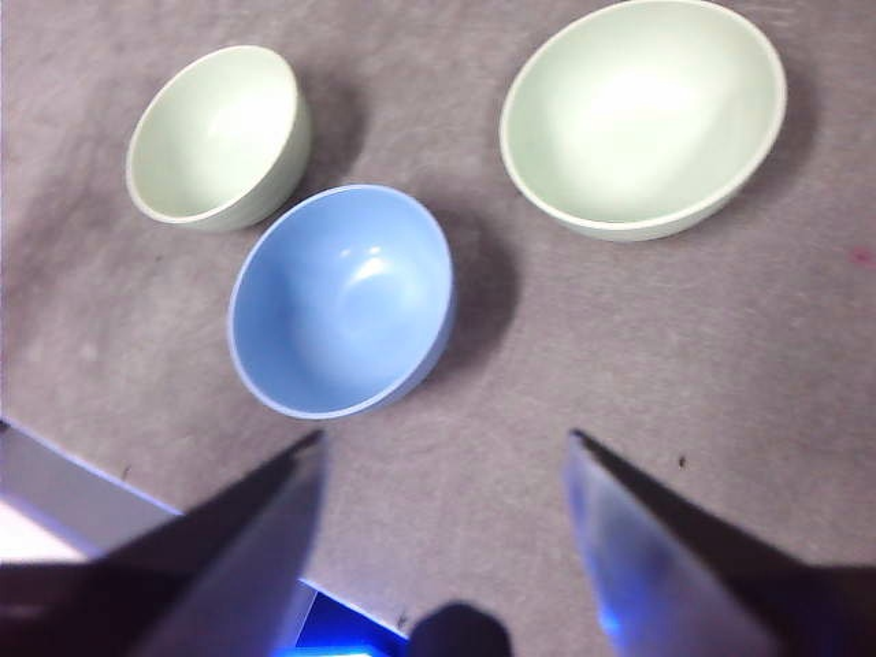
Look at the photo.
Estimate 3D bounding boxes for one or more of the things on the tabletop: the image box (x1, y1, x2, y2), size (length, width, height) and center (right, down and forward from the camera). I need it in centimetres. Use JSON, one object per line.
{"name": "blue bowl", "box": [229, 185, 454, 419], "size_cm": [13.5, 13.5, 5.1], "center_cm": [-5.0, -1.2, 36.8]}

